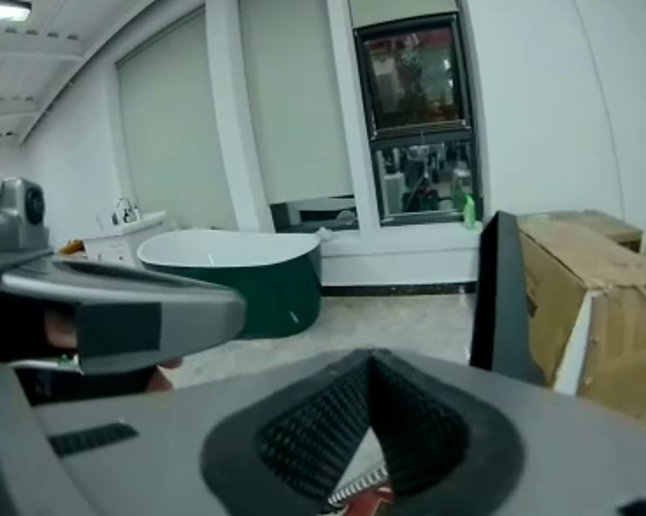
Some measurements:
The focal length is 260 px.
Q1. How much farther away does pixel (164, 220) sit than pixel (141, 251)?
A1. 0.71m

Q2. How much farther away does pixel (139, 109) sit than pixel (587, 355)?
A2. 1.83m

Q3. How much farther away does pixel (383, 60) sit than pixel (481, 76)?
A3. 0.40m

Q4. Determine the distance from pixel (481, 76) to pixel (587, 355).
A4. 1.46m

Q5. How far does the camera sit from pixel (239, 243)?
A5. 1.87m

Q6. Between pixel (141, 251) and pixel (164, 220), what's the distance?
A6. 0.82m

